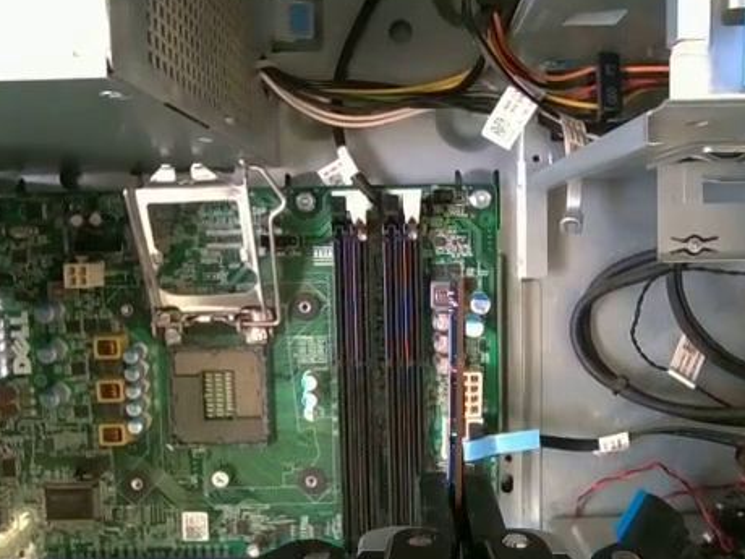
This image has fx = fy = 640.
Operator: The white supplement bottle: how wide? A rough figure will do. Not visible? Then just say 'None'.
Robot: None
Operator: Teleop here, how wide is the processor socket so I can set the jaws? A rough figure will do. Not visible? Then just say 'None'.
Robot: roughly 4 cm
